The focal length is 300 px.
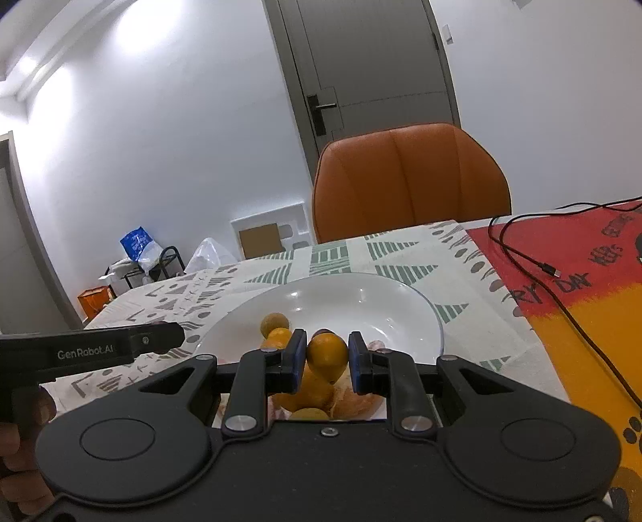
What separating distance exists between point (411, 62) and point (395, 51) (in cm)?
10.7

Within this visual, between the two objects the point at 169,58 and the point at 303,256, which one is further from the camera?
the point at 169,58

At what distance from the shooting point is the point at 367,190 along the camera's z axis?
0.671 meters

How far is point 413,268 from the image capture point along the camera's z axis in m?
0.352

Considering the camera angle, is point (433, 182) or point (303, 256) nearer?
point (303, 256)

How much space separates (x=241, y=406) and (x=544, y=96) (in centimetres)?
108.2

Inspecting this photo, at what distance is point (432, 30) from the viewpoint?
1202 millimetres

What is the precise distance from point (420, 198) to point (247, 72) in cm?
132.0

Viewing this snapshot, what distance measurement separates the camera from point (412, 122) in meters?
1.456

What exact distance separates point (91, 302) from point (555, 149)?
10.033 ft

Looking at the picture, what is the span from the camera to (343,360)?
12.0 cm

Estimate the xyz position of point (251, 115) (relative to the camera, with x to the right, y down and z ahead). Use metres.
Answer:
(-0.434, -0.834, 1.482)

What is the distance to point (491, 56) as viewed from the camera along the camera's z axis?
0.847m

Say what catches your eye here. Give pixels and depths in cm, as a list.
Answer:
- yellow-orange round fruit [327, 355]: 11.9 cm

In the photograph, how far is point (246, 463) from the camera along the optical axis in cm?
4.4

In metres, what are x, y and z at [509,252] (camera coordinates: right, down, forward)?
(0.231, -0.016, 0.335)

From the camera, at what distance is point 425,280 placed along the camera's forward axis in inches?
12.66

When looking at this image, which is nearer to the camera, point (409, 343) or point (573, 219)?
point (409, 343)
